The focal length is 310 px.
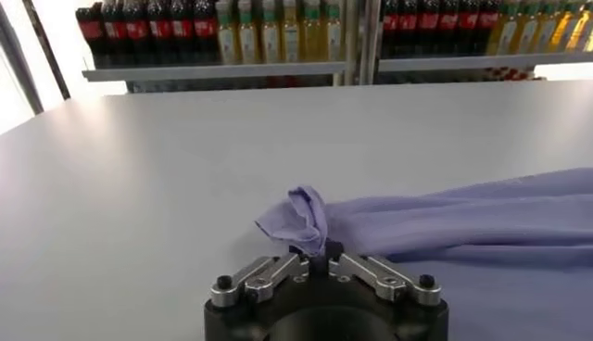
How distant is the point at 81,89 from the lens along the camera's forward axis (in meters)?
1.650

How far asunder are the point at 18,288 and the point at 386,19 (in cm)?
111.2

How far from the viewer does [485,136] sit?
1.319 feet

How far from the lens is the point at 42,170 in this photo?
34.4 centimetres

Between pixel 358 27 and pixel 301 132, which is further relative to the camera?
pixel 358 27

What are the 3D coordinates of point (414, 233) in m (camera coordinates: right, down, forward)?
(0.099, 0.049, 0.256)

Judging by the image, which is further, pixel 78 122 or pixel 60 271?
pixel 78 122

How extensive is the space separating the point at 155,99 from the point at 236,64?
57.9cm

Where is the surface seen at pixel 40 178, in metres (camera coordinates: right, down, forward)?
(-0.281, 0.003, 0.332)

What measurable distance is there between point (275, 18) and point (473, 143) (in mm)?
832

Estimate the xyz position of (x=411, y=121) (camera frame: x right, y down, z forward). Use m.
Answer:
(0.167, -0.078, 0.443)

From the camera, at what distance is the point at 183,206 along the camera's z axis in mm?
292

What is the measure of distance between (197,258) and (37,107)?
2037 mm

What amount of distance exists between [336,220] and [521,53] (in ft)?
4.082

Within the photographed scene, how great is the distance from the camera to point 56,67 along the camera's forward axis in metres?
0.920

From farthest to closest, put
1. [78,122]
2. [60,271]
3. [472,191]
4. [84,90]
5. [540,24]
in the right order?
[84,90], [540,24], [78,122], [472,191], [60,271]

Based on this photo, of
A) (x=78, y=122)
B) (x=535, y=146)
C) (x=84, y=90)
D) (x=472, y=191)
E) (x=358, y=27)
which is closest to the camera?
(x=472, y=191)

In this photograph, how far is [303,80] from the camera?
4.220ft

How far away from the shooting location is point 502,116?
0.456 m

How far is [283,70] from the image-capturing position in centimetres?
105.2

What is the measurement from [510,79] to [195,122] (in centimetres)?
137.4

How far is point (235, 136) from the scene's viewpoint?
411 millimetres
